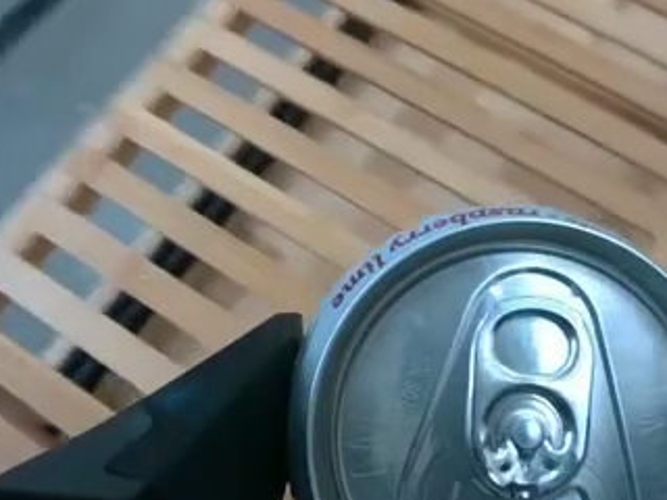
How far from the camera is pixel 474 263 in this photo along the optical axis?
0.09 m

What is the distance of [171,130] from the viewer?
31.0 centimetres

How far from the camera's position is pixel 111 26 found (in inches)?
63.67

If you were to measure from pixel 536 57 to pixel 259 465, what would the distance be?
266 millimetres

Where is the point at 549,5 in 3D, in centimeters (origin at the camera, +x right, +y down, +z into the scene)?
(10.3, -11.8, 30.8)

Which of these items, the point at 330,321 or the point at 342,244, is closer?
the point at 330,321

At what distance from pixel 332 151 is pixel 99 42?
57.00 inches

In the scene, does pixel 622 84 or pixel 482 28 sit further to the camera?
pixel 482 28

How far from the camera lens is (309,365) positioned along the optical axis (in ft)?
0.29

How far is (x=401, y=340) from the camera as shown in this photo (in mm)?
89

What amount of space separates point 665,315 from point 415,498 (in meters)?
0.04

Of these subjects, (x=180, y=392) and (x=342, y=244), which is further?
(x=342, y=244)

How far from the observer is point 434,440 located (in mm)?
85

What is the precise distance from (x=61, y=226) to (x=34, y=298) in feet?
0.10

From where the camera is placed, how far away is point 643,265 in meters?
0.09

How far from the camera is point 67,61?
5.236 feet

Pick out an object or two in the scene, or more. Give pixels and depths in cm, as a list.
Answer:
- can lid [515, 407]: 8.4 cm

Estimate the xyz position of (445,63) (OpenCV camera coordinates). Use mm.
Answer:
(52, -86, 304)
